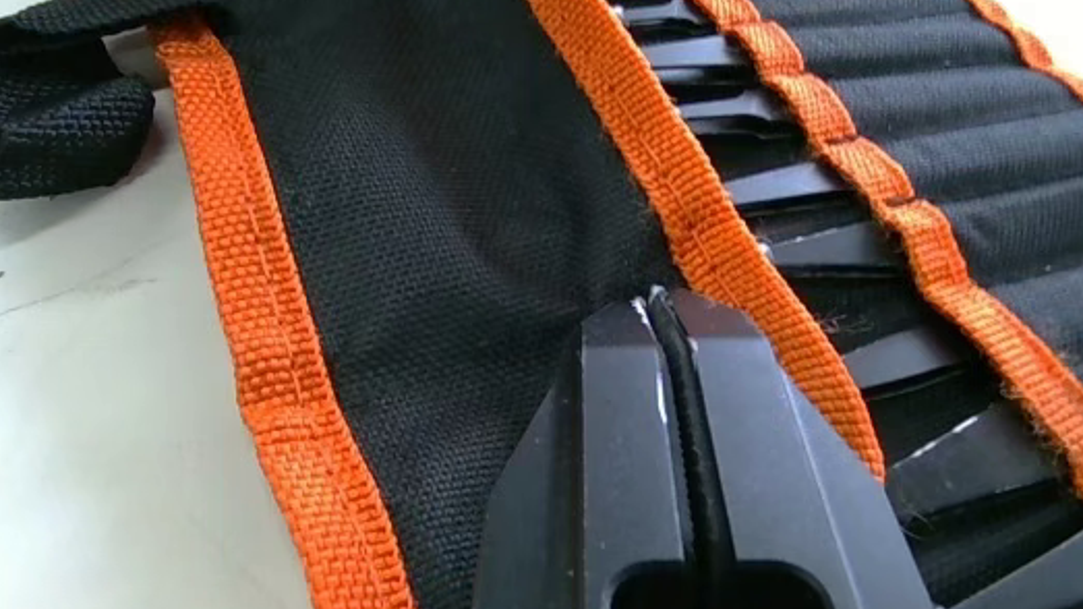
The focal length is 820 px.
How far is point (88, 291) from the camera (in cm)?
10.8
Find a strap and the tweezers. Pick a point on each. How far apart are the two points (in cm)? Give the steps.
Strap: at (34, 102), depth: about 11.1 cm
Tweezers: at (821, 175), depth: about 13.2 cm
Difference in the image plane: about 11.5 cm
Depth difference = 13.2 - 11.1 = 2.1 cm
Distance = sqrt(difference in the image plane^2 + depth difference^2) = sqrt(11.5^2 + 2.1^2) = 11.7 cm
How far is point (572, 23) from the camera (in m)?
0.127
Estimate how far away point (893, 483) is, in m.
0.098
